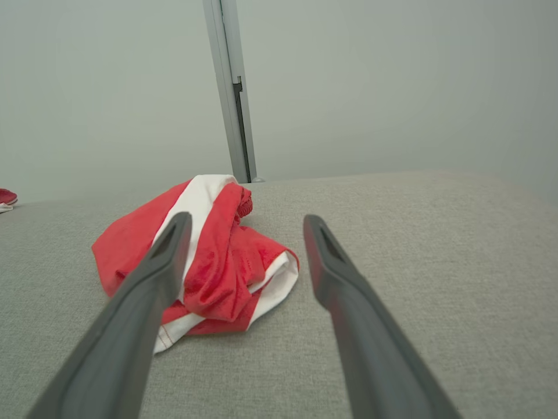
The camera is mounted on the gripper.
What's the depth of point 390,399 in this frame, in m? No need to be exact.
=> 0.06 meters
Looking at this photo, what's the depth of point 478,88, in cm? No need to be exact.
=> 63 centimeters
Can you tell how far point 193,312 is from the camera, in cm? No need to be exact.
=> 18 centimeters
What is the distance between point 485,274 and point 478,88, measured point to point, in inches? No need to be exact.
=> 22 inches
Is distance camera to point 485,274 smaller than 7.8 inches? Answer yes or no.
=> no
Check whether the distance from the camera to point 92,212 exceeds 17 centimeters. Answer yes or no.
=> yes
